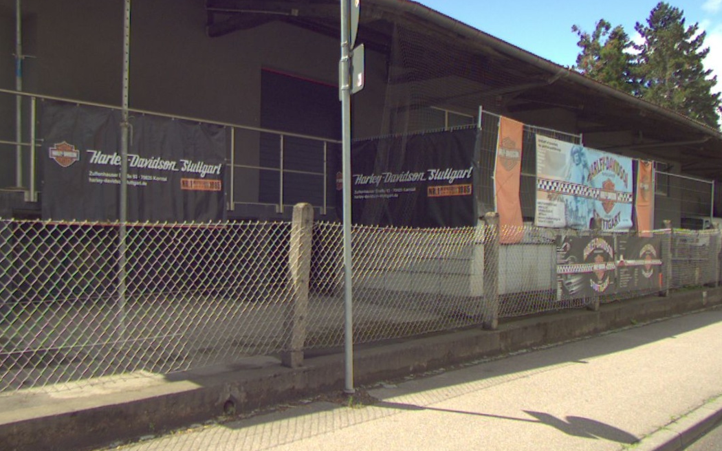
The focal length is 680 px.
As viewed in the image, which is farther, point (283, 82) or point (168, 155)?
point (283, 82)

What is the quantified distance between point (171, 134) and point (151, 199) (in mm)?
898

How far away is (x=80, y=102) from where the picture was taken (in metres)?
7.68

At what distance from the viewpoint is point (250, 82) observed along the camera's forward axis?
1201cm

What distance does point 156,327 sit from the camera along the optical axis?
7345 mm

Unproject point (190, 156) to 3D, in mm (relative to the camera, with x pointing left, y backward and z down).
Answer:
(2274, -8923, -893)

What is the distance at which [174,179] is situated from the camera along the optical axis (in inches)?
343

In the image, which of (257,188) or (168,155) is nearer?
(168,155)

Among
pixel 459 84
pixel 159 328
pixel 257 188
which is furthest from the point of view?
pixel 459 84

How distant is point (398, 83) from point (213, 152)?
7.15m

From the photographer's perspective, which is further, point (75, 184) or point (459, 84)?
point (459, 84)

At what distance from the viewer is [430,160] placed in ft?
33.5

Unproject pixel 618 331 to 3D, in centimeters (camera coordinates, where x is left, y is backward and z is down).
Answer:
(-337, -988, 137)

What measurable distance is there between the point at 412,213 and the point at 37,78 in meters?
5.68

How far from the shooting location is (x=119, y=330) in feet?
23.4

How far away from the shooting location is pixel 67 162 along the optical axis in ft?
24.6

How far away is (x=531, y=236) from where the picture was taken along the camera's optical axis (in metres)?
11.1

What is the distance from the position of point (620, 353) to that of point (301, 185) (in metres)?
6.95

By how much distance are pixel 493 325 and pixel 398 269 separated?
9.29 ft

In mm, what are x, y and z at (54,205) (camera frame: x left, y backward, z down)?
(3488, -7349, -219)

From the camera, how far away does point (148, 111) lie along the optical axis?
10339 mm

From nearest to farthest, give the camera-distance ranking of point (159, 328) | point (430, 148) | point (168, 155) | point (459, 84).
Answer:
point (159, 328) < point (168, 155) < point (430, 148) < point (459, 84)

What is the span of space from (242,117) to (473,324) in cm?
543
